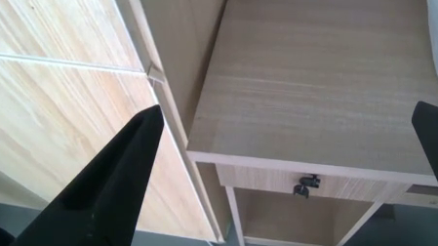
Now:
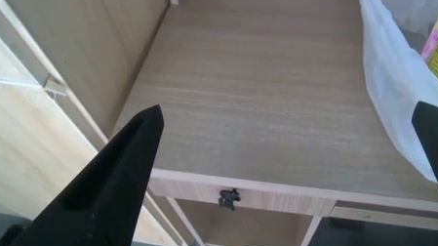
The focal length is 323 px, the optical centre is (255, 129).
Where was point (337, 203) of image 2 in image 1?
[410, 187]
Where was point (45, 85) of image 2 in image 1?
[148, 73]
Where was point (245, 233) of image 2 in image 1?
[282, 226]
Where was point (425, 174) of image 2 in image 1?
out of view
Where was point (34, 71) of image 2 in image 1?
[142, 59]
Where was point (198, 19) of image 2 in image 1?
[259, 10]
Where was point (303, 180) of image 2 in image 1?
[389, 166]
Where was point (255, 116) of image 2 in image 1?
[331, 105]
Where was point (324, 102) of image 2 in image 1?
[396, 91]
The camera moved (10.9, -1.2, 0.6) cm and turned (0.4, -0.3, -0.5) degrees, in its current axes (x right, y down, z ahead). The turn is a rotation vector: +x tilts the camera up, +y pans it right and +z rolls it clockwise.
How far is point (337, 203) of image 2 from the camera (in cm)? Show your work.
In image 1: (410, 187)
Lens distortion: small
Corrected for the turn = (410, 187) rotated by (-0.4, 0.3, 0.5) degrees = (412, 191)
Disparity in x = 412 - 337 = 75 px
Pixels from centre = 412 - 255 = 157 px
Depth = (focal length * move right - pixels from centre * move ahead) / disparity = (323 * 10.9 - 157 * 0.6) / 75 = (3520.7 - 94.2) / 75 = 3426.5 / 75 = 45.7 cm
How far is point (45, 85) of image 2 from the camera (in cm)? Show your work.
In image 1: (148, 73)
Lens distortion: small
Corrected for the turn = (148, 73) rotated by (-0.4, 0.3, 0.5) degrees = (150, 74)
Disparity in x = 150 - 45 = 105 px
Pixels from centre = 150 - 255 = -105 px
Depth = (focal length * move right - pixels from centre * move ahead) / disparity = (323 * 10.9 - (-105) * 0.6) / 105 = (3520.7 - (-63)) / 105 = 3583.7 / 105 = 34.1 cm
